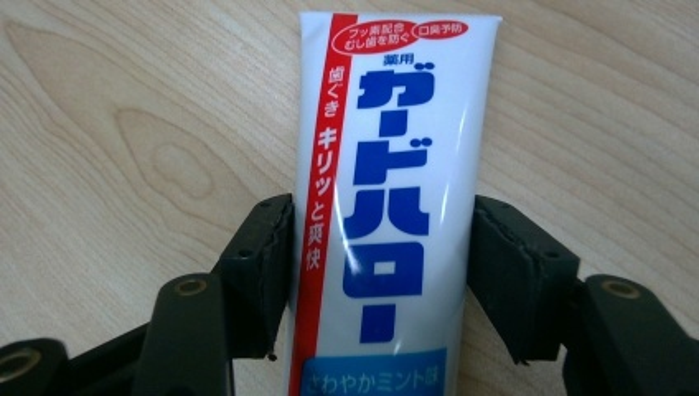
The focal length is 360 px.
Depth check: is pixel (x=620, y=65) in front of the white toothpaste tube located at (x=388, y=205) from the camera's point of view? no
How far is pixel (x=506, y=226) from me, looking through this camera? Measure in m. ~0.076 m
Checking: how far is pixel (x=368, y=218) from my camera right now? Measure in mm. ~80 mm
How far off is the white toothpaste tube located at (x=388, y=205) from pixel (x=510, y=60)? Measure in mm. ~71 mm
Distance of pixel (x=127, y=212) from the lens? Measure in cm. ~11.7 cm
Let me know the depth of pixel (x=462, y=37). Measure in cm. ~9.9 cm
